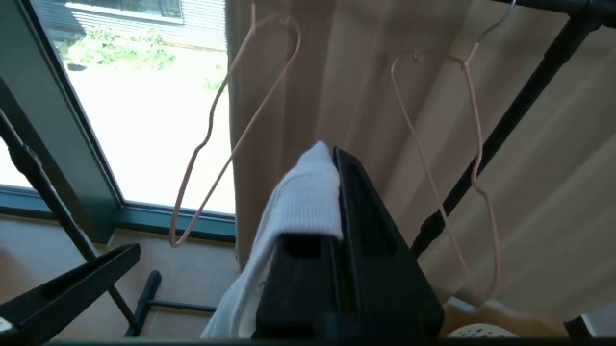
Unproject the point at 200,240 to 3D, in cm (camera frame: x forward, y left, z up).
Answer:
(139.7, 46.5, -30.5)

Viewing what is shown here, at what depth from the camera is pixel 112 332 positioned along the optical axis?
43.96 inches

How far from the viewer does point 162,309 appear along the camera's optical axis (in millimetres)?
1190

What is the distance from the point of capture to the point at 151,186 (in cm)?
132.1

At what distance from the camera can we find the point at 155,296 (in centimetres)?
121.8

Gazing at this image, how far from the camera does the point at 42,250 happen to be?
127.4 cm

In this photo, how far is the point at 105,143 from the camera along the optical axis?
1135mm

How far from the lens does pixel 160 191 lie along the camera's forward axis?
134.2 cm

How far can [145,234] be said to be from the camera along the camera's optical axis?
1.380 meters

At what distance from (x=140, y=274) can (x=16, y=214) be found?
0.601m

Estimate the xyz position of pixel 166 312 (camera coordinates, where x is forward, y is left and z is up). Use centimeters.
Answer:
(118.6, 53.1, -53.8)

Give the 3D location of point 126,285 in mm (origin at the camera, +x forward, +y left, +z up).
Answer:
(1229, 708, -451)

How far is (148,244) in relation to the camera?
1.351 m
